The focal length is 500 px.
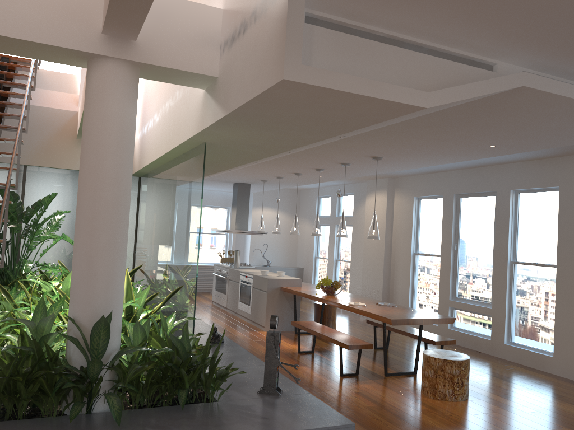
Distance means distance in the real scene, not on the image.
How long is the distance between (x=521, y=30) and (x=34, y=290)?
4.87 m

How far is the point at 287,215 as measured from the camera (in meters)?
12.7

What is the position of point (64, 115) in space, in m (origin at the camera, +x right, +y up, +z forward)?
(-3.10, 1.39, 6.92)

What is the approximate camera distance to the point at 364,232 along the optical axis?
1012cm

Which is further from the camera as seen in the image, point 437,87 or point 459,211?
point 459,211

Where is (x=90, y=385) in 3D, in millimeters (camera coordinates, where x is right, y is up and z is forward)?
(-1189, -1033, 3009)

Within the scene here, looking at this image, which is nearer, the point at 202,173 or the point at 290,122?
the point at 290,122

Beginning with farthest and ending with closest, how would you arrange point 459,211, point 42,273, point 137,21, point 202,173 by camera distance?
point 459,211
point 42,273
point 202,173
point 137,21

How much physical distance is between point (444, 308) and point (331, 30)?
625 cm

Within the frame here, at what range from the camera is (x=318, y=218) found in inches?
286

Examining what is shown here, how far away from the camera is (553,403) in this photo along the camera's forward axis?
4945 mm

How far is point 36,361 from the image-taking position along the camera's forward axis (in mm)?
3007

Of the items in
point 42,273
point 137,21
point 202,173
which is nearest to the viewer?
point 137,21

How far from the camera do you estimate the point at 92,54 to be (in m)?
3.09

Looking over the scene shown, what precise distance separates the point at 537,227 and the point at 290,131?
15.0 ft

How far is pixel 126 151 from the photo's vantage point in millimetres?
3196

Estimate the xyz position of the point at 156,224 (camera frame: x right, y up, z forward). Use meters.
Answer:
(-1.55, -0.11, 5.92)

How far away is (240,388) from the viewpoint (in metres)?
3.68

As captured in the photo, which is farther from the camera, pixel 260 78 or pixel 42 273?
pixel 42 273

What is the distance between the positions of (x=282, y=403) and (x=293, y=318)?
4588 mm

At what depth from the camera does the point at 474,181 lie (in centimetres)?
751

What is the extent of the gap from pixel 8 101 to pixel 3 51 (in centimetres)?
324

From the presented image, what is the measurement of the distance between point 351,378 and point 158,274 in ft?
7.97
